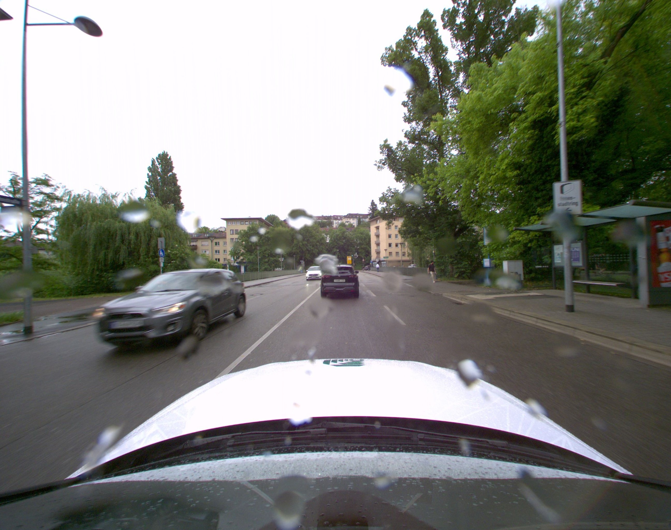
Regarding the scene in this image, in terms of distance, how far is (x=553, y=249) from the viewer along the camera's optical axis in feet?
36.3

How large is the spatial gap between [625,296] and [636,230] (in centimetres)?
275

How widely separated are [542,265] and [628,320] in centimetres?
855

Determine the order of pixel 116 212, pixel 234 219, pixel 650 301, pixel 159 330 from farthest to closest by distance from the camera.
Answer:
pixel 234 219, pixel 116 212, pixel 650 301, pixel 159 330

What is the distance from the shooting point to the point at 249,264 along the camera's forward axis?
64526mm

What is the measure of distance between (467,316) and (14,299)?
28593 mm

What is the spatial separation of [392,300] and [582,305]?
5933 mm

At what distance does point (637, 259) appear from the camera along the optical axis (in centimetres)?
669

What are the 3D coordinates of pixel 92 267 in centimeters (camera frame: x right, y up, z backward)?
(-1862, -33, -1884)

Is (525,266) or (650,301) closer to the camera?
(650,301)

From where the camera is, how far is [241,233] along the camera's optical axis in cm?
7059

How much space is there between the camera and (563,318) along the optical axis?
19.2 ft

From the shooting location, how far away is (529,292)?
10343 mm

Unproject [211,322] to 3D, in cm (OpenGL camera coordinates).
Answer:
(-306, -137, -595)

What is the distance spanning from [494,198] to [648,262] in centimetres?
868

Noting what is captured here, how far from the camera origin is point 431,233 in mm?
22002

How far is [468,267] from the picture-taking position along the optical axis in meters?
20.2

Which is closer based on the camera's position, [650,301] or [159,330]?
[159,330]

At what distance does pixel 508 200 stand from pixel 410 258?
54.6 meters

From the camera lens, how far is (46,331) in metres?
7.38

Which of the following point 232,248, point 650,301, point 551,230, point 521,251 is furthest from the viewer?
point 232,248

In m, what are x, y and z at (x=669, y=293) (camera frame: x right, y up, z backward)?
(8.54, -0.75, -6.52)

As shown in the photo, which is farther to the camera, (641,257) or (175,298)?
(641,257)
